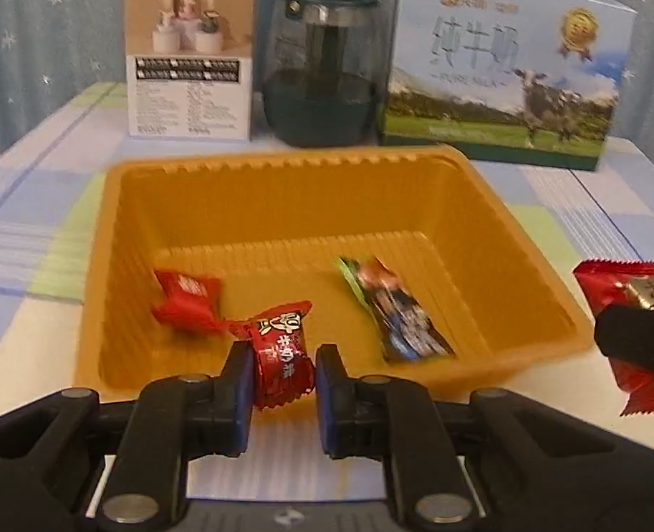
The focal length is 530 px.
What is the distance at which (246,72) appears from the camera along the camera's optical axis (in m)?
0.52

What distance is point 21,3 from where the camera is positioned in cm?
65.6

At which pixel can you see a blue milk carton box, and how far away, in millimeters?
(505, 65), 516 millimeters

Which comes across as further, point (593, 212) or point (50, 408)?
point (593, 212)

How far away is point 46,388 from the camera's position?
28.4cm

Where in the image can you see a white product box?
(190, 47)

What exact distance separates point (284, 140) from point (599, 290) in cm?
43.6

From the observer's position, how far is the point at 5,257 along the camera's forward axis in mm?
368

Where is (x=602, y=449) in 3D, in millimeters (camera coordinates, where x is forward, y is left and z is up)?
(75, -45, -30)

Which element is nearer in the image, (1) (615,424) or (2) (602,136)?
(1) (615,424)

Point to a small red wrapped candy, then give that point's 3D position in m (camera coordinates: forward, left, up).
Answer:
[278, 356], at (0.153, 0.014, -0.026)

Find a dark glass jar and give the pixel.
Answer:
(322, 69)

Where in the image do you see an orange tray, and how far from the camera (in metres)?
(530, 265), 0.324 metres

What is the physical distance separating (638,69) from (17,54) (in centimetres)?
99.8

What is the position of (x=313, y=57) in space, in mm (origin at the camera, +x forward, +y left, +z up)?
(499, 12, 204)

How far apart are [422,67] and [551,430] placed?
493mm

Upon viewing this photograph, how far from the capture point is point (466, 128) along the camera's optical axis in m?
0.56

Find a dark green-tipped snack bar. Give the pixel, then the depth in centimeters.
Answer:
(390, 310), 34.0 centimeters

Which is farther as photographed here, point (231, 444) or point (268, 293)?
point (268, 293)

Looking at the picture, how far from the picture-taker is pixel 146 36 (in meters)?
0.48

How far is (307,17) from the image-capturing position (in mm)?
478

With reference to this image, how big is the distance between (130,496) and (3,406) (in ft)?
0.88

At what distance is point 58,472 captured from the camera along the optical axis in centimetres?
7.0
